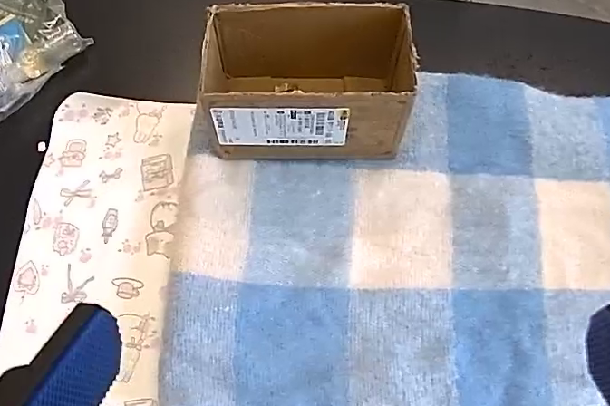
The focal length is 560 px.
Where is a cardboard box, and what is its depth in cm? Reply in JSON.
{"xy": [333, 74], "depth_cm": 61.6}
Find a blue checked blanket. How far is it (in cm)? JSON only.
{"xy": [429, 287], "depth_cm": 52.1}
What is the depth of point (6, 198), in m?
0.56
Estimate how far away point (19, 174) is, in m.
0.57
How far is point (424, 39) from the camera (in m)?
0.69
